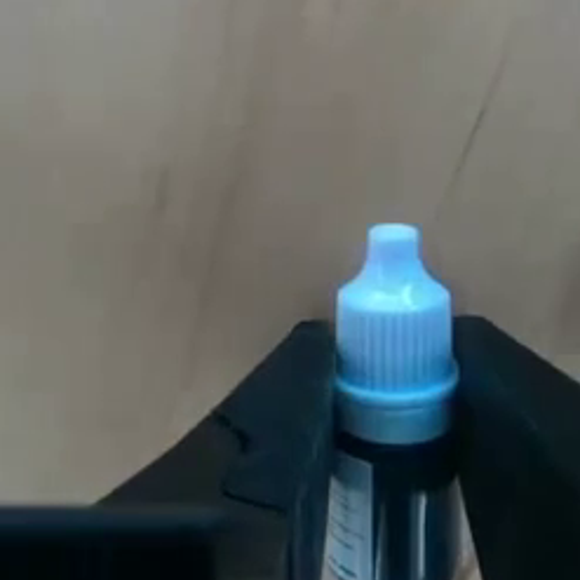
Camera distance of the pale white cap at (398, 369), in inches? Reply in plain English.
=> Along the camera's viewing axis, the pale white cap at (398, 369) is 3.5 in out.
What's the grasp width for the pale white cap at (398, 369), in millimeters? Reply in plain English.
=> The pale white cap at (398, 369) is approximately 13 mm in width.
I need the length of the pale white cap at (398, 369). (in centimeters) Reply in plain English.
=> At full length, the pale white cap at (398, 369) measures close to 2.6 cm.
